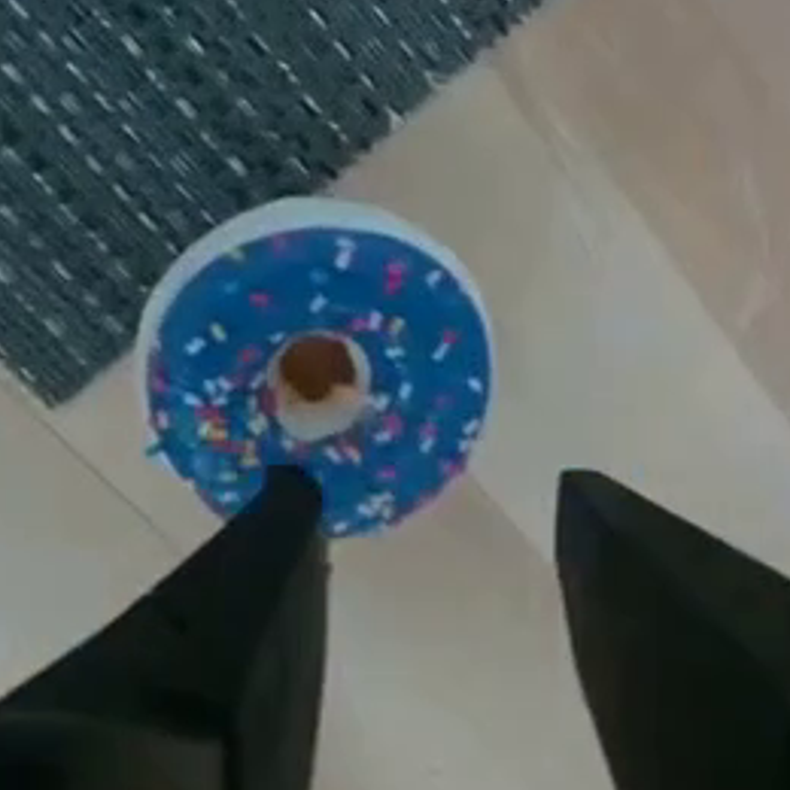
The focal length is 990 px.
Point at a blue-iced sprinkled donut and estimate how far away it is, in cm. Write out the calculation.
Pixel: (350, 284)
Edges: (147, 381), (487, 381)
Size in the image = 487 − 147 = 340 px
Physical size ≈ 4.3 cm
Depth = focal length × physical size ÷ size in the image = 990 × 4.3 ÷ 340 = 12.5 cm
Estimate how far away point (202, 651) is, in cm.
6.6
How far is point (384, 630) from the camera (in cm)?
16.5
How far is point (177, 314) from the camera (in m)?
0.118
